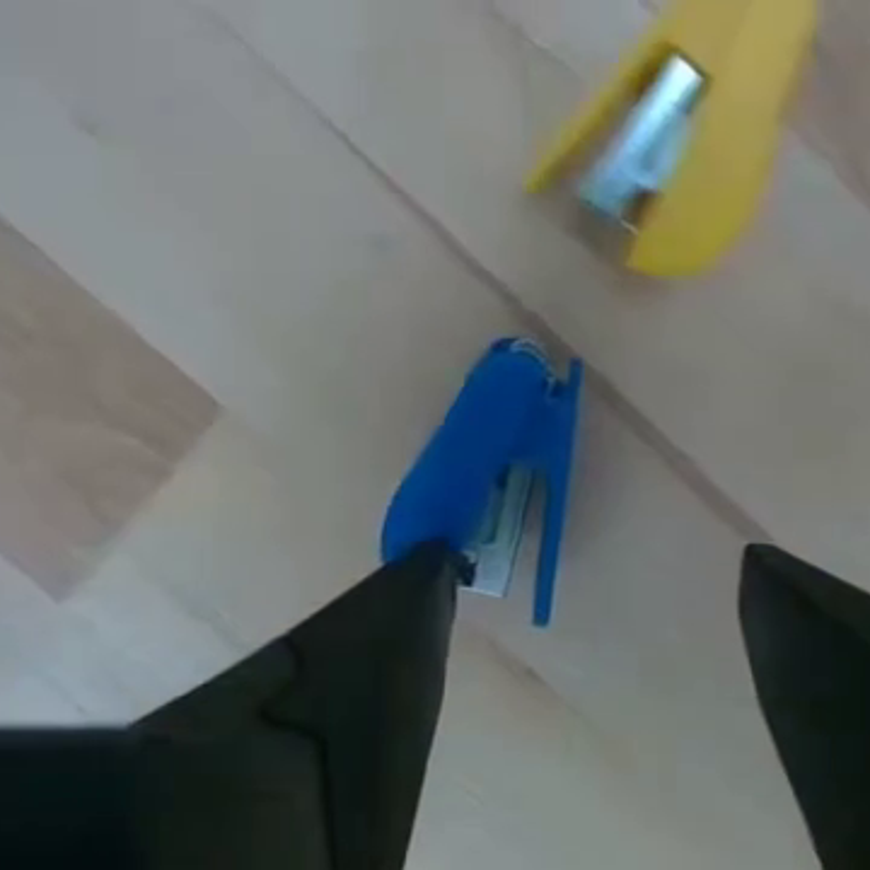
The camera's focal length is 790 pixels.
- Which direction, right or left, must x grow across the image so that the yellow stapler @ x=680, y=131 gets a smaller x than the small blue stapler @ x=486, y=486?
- left
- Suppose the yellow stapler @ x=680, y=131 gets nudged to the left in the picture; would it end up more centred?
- yes
